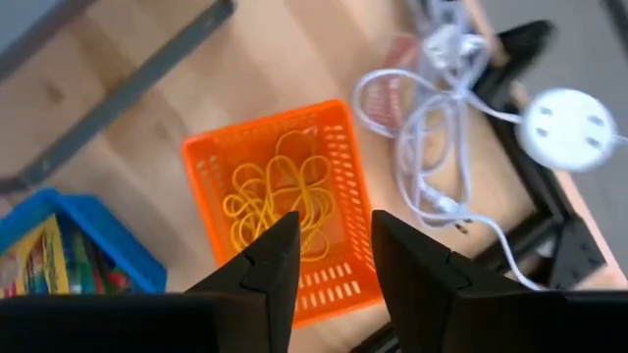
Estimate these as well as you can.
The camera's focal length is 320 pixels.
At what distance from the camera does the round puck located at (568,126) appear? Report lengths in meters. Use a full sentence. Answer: Relative to the camera, the round puck located at (568,126) sits at a depth of 0.256 m.
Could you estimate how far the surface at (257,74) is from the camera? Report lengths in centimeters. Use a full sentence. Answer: The surface at (257,74) has a depth from the camera of 25.7 cm.
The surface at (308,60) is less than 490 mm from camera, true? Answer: yes
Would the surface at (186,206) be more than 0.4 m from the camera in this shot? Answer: no
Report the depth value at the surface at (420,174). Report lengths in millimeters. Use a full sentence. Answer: Along the camera's viewing axis, the surface at (420,174) is 267 mm out.
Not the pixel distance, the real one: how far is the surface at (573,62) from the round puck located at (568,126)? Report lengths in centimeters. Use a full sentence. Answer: The direct distance between the surface at (573,62) and the round puck located at (568,126) works out to 10.1 cm.
